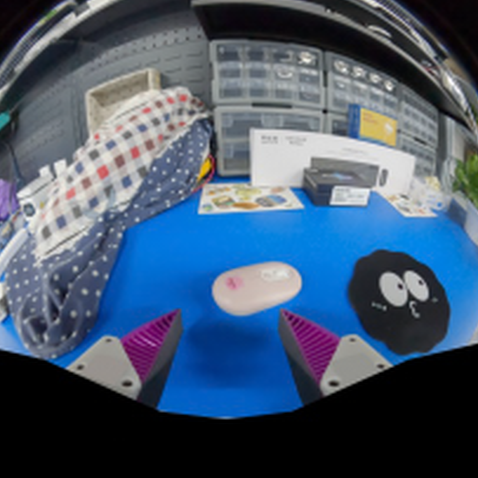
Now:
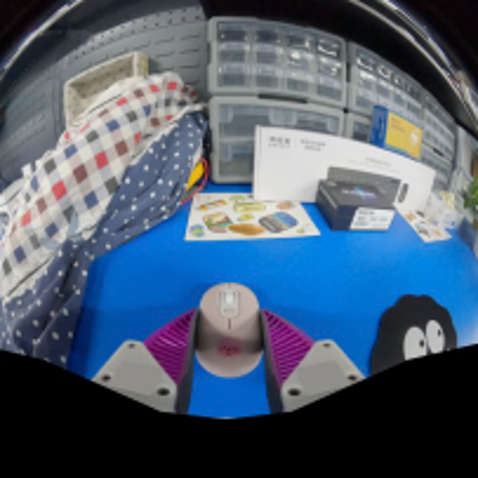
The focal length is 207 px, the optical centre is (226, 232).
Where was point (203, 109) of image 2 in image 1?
[209, 117]
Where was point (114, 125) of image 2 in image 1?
[143, 128]
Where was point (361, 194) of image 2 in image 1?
[339, 177]
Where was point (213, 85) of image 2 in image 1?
[216, 98]
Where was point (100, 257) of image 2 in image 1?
[129, 228]
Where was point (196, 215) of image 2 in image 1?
[206, 197]
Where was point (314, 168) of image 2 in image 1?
[298, 159]
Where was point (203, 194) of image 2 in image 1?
[211, 184]
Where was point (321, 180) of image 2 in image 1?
[305, 168]
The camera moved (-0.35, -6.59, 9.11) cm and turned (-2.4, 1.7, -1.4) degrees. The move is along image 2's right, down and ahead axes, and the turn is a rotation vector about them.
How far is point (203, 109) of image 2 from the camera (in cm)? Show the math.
In image 1: (209, 117)
Lens distortion: too large to triangulate
Depth ≈ 37.0 cm
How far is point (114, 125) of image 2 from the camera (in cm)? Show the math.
In image 1: (143, 128)
Lens distortion: too large to triangulate
Depth ≈ 23.7 cm
